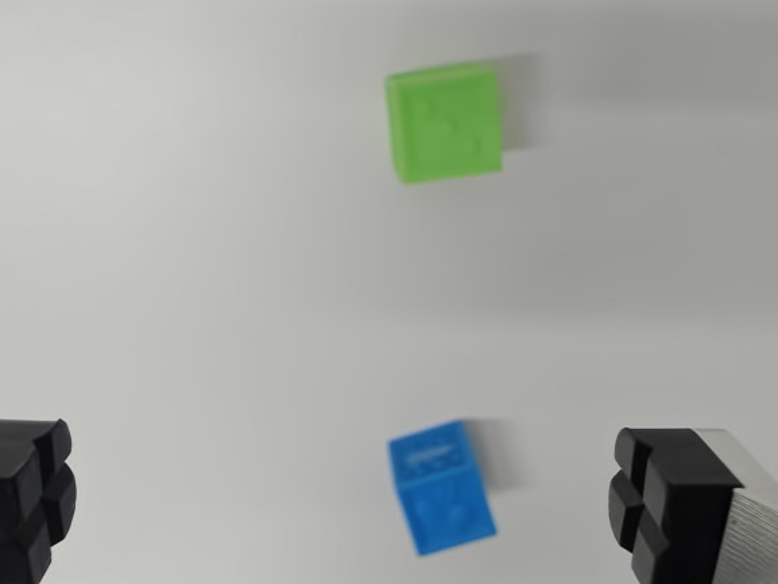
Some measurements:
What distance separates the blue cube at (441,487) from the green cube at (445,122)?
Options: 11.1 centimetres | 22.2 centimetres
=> 22.2 centimetres
